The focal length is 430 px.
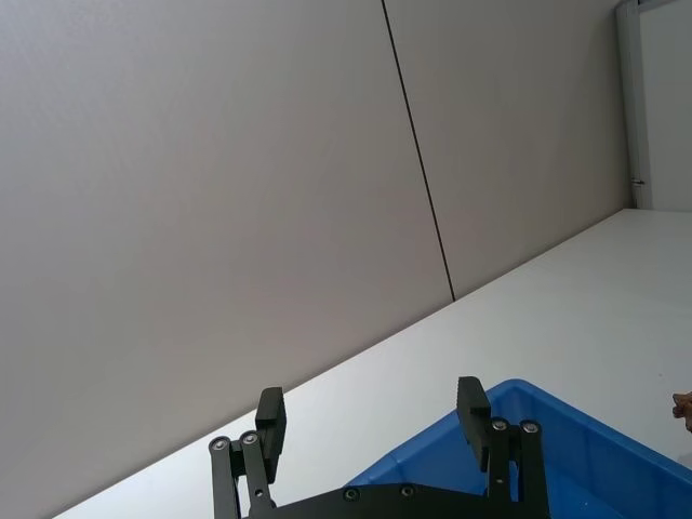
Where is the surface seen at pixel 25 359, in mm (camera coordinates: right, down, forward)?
(-311, 103, 406)

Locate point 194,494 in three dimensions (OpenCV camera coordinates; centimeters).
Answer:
(-15.2, 23.8, 41.6)

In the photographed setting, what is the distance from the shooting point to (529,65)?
2.090 feet

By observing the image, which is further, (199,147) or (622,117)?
(622,117)

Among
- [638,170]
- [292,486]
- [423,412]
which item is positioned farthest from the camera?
[638,170]

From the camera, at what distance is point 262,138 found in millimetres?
491

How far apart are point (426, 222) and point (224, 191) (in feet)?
0.930

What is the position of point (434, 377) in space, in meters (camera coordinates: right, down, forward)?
(0.100, 0.145, 0.492)

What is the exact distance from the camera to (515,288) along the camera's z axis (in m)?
0.632

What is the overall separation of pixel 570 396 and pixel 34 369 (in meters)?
0.521

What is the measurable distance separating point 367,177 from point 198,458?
386 millimetres

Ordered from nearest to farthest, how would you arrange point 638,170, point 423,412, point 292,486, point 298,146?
point 292,486, point 423,412, point 298,146, point 638,170

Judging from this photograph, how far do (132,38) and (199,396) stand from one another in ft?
1.279

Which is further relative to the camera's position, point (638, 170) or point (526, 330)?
point (638, 170)

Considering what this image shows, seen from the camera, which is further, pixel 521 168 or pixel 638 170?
pixel 638 170

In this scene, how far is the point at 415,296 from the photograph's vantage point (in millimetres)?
619

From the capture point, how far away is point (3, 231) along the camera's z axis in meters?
0.391

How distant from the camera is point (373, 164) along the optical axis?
0.558 m

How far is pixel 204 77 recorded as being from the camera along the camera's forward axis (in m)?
0.457

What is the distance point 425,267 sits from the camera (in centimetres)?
61.9

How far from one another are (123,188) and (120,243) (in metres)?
0.057

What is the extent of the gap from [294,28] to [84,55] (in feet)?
0.726

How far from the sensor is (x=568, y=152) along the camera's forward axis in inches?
27.73
